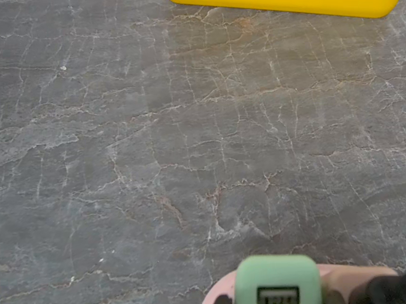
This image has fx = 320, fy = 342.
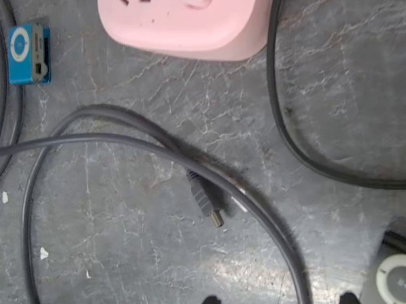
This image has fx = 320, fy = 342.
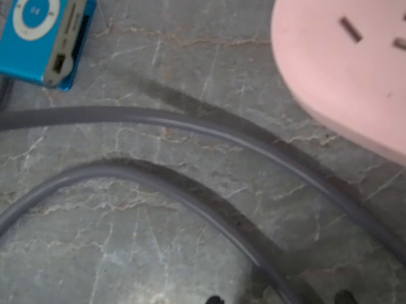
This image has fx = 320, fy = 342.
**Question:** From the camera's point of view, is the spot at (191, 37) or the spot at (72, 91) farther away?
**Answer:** spot at (72, 91)

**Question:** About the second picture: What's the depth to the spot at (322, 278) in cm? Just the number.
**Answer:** 14.9

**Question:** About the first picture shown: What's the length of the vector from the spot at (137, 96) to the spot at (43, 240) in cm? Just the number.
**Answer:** 10.1

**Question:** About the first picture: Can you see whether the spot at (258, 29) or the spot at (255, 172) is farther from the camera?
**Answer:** spot at (258, 29)

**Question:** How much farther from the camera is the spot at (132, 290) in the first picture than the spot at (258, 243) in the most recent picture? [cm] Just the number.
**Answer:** 8.3

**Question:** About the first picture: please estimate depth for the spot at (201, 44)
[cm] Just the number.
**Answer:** 25.9

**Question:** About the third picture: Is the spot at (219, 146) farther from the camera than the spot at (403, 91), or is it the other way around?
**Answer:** spot at (219, 146)

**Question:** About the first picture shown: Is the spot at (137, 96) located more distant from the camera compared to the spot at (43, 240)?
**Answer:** yes

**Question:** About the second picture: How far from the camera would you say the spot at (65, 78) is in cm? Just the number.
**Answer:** 25.4

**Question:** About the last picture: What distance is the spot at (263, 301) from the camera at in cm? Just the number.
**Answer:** 9.9

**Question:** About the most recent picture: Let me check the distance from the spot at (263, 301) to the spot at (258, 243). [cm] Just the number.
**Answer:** 1.6

